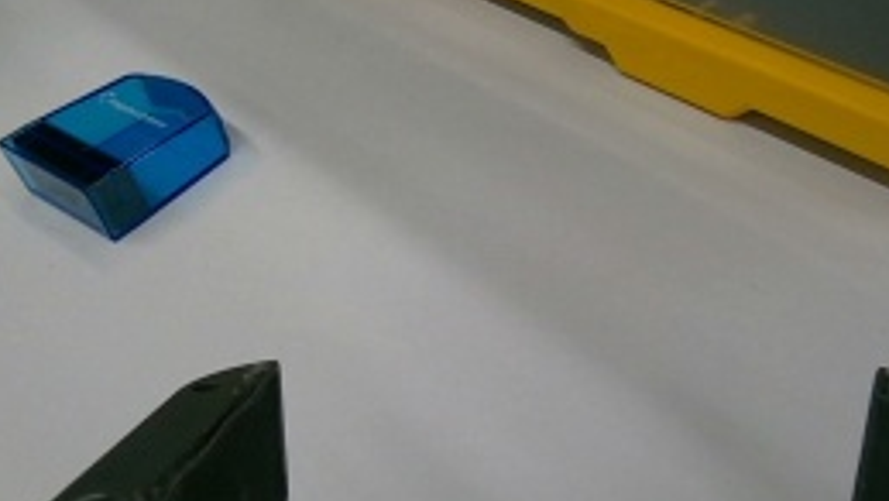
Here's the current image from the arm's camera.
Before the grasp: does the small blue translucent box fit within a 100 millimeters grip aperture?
yes

